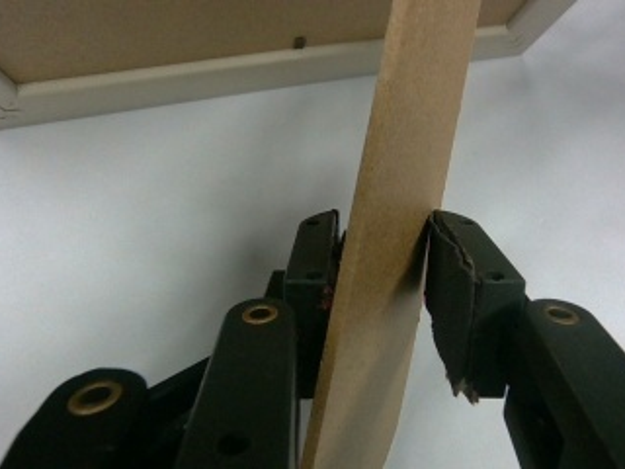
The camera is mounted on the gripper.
Comparing the surface at x=620, y=280 with the brown strip near x=391, y=196, the object at greater depth is the surface at x=620, y=280.
Seen from the camera, the surface at x=118, y=116 lies at a depth of 18.6 cm.
The range from the camera to the surface at x=190, y=176 is 17.3 cm.
